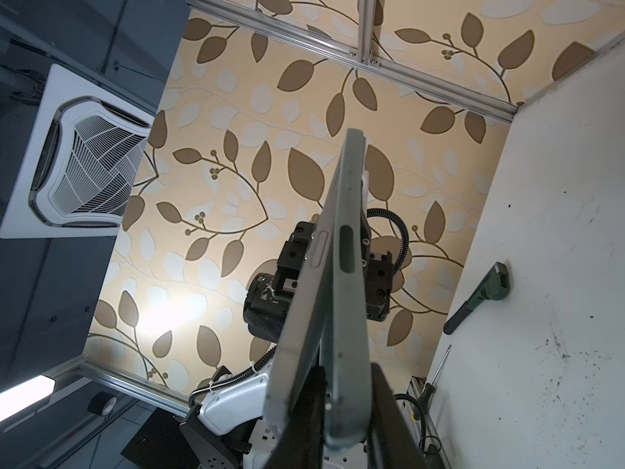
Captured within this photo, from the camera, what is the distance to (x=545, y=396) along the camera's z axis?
301 mm

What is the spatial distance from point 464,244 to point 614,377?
1.614 feet

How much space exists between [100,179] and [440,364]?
2.357m

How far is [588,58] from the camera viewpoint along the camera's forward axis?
16.07 inches

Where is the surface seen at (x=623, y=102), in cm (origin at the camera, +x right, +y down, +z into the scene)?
(42.5, -16.9, 30.4)

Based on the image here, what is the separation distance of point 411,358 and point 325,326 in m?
0.752

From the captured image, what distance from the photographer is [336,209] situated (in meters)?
0.106

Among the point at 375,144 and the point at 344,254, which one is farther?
the point at 375,144

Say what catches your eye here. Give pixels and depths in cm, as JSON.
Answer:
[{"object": "phone", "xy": [305, 332], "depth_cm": 7.8}]

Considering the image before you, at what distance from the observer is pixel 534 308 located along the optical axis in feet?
1.171

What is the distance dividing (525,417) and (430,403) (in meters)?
0.292

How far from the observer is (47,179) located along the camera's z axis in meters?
1.735

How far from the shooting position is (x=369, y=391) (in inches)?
2.63

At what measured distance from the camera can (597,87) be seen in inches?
14.13

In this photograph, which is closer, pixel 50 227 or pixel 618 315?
pixel 618 315

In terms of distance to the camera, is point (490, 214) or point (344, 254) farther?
point (490, 214)

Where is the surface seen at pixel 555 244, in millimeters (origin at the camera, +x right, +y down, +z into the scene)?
(366, 14, 353)

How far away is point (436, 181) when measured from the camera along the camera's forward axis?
0.699m
